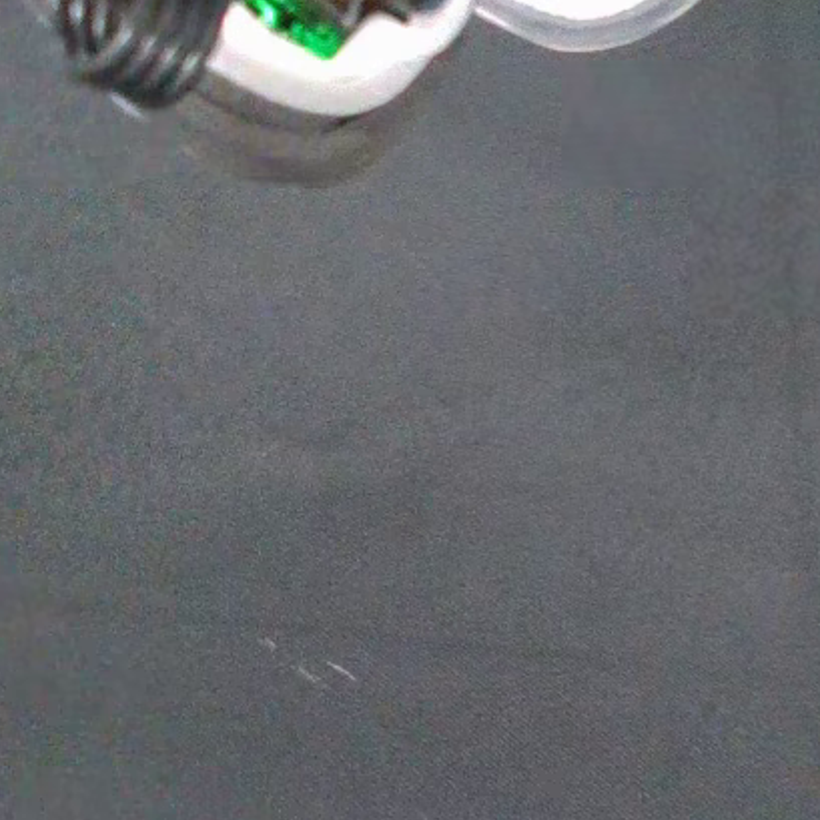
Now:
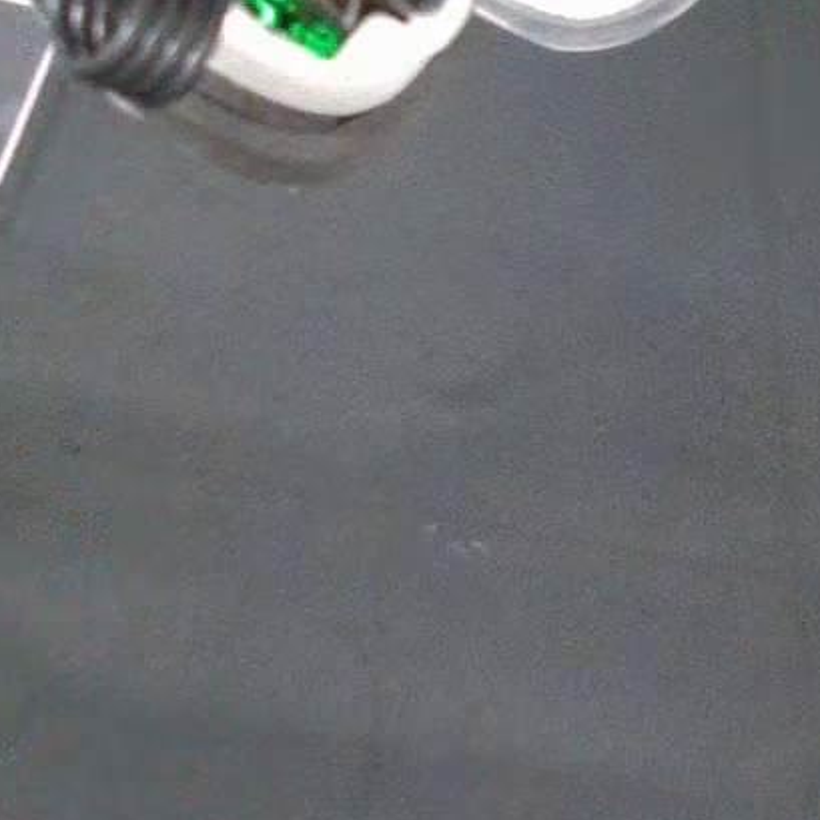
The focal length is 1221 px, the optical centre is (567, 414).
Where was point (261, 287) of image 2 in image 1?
[54, 306]
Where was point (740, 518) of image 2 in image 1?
[734, 600]
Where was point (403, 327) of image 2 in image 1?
[257, 351]
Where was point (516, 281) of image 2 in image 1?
[424, 277]
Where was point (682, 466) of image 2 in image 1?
[650, 527]
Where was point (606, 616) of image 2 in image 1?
[527, 766]
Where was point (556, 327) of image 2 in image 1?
[477, 338]
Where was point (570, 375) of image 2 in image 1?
[493, 406]
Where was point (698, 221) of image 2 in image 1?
[685, 181]
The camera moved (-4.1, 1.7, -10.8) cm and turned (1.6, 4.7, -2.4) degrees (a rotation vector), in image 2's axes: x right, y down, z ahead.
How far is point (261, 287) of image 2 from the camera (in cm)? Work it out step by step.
Same point in image 1: (54, 306)
Lens distortion: small
With the camera's turn undone = (54, 306) rotated by (-1.6, -4.7, 2.4) degrees = (-62, 312)
Parallax in x = -62 - 261 = -323 px
Pixels from centre = -62 - 567 = -629 px
Depth = (focal length · move right - pixels from centre · move ahead) / parallax = (1221 · (-4.1) - (-629) · (-10.8)) / (-323) = (-5006.1 - 6793.2) / (-323) = -11799.3 / (-323) = 36.5 cm
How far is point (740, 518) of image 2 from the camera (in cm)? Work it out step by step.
Same point in image 1: (734, 600)
Lens distortion: small
With the camera's turn undone = (734, 600) rotated by (-1.6, -4.7, 2.4) degrees = (625, 638)
Parallax in y = 638 - 518 = 120 px
Pixels from centre = 638 - 414 = 224 px
Depth = (focal length · move down - pixels from centre · move ahead) / parallax = (1221 · 1.7 - 224 · (-10.8)) / 120 = (2075.7 - (-2419.2)) / 120 = 4494.9 / 120 = 37.5 cm
